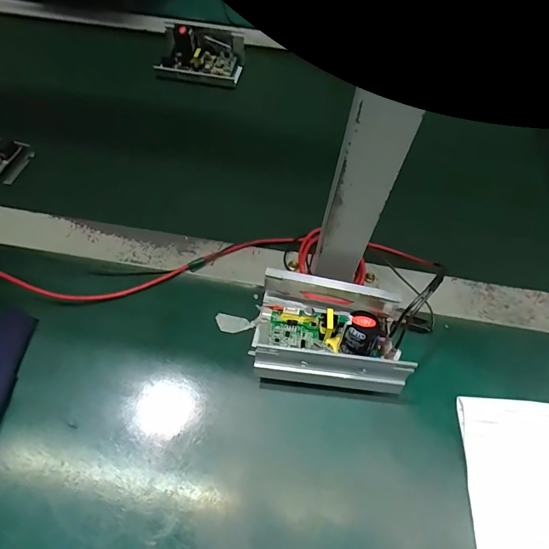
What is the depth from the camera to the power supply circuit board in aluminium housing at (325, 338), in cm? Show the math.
Edges: (253, 335), (418, 364)
Real span parallel to the image plane ≈ 15.5 cm
Span in pixels = sqrt((418 - 253)^2 + (364 - 335)^2) = 168 px
Focal length ≈ 390 px
Depth = focal length * real span / span in pixels = 390 * 15.5 / 168 = 36.0 cm
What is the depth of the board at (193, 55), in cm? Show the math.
Edges: (154, 65), (239, 79)
Real span parallel to the image plane ≈ 13.7 cm
Span in pixels = sqrt((239 - 154)^2 + (79 - 65)^2) = 86 px
Depth = focal length * real span / span in pixels = 390 * 13.7 / 86 = 62.1 cm
